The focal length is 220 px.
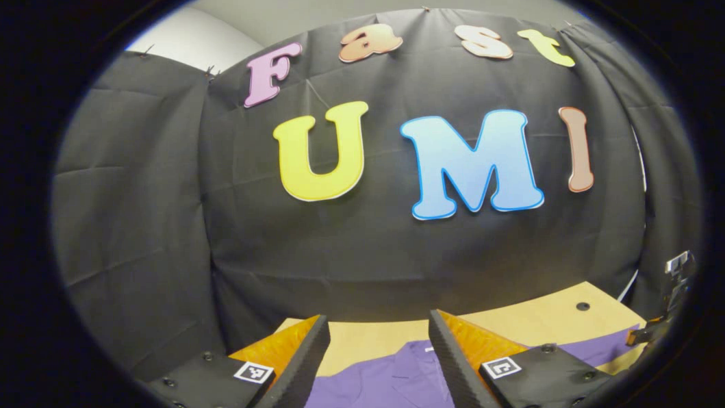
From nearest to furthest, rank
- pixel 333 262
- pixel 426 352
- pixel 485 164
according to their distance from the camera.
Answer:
pixel 426 352, pixel 485 164, pixel 333 262

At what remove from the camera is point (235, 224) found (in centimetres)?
73.7

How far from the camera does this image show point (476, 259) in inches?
20.64

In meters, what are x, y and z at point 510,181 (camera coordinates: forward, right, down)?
(0.491, 0.397, -0.078)

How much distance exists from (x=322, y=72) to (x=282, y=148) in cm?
35.5

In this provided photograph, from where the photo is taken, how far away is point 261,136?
716 mm

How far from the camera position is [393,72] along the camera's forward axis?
0.571 m

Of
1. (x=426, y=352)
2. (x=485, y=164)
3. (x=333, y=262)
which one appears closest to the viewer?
(x=426, y=352)

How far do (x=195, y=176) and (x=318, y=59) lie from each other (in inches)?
31.35

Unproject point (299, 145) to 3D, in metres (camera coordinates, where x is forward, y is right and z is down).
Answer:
(0.653, -0.200, -0.212)

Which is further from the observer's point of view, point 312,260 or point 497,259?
point 312,260

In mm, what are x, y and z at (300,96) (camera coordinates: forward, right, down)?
(676, -224, -437)

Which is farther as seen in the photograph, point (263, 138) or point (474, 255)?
point (263, 138)

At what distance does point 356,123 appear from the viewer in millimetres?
603

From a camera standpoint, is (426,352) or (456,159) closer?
(426,352)

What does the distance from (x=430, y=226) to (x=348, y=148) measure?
33.5 cm

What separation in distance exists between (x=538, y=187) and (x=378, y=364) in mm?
680

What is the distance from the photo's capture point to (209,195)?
0.784 m

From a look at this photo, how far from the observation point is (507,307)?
1.638ft

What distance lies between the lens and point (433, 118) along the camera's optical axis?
53.4 centimetres

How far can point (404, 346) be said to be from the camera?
0.427 m

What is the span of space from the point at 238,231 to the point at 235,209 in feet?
0.323

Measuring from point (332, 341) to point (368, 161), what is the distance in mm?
594
